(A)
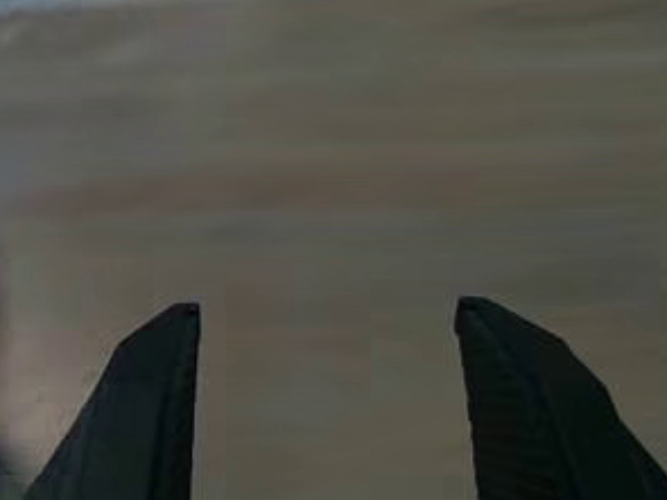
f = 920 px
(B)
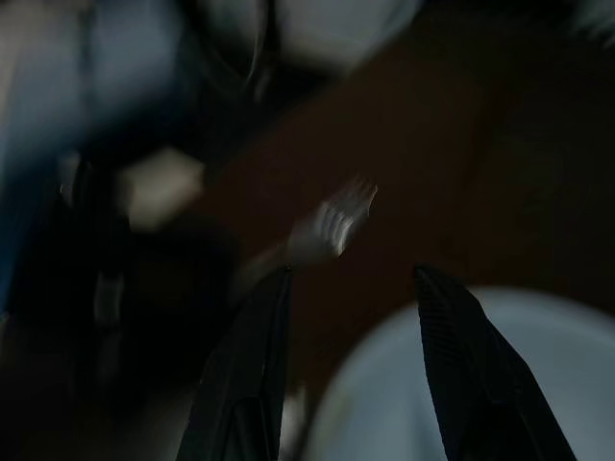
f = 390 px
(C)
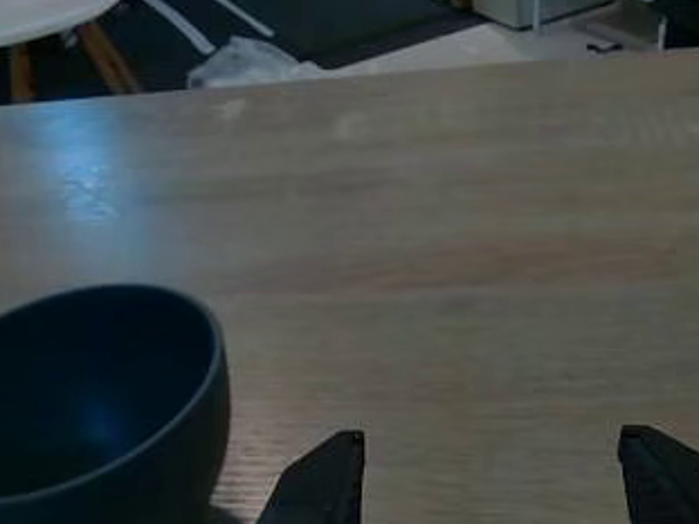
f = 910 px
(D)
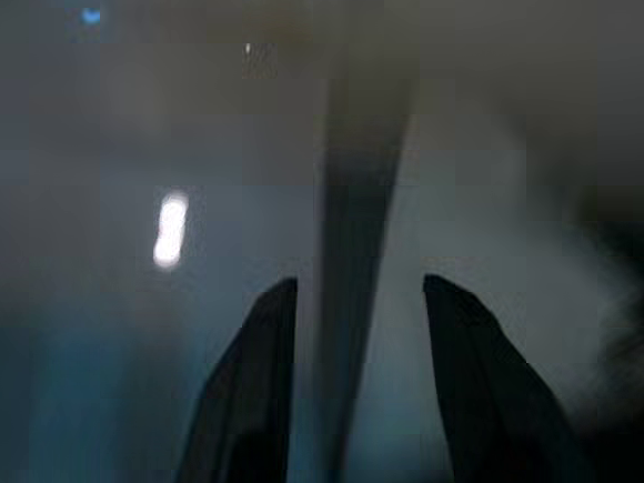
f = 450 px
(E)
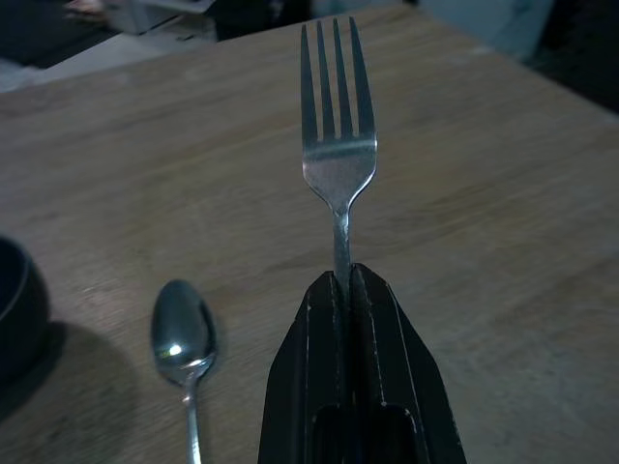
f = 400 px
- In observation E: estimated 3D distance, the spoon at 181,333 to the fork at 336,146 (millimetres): 162
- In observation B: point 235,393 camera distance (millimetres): 67
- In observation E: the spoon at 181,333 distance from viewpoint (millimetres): 235
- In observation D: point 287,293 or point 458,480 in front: point 458,480
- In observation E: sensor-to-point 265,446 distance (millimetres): 64
